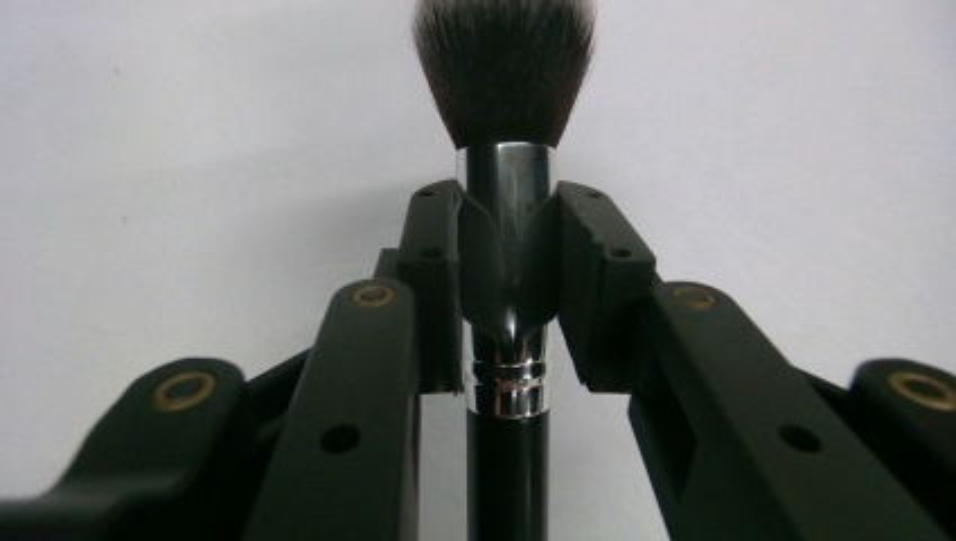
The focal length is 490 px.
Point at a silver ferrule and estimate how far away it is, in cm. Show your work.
Position in the image: (506, 167)
Edges: (506, 143), (506, 418)
Size in pixels = 418 - 143 = 275 px
Actual size ≈ 5.6 cm
Distance = focal length * actual size / size in pixels = 490 * 5.6 / 275 = 10.0 cm
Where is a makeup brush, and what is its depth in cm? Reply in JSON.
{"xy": [503, 48], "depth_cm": 9.6}
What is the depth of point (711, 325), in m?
0.07
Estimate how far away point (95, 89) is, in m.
0.15
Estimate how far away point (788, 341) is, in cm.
17.1
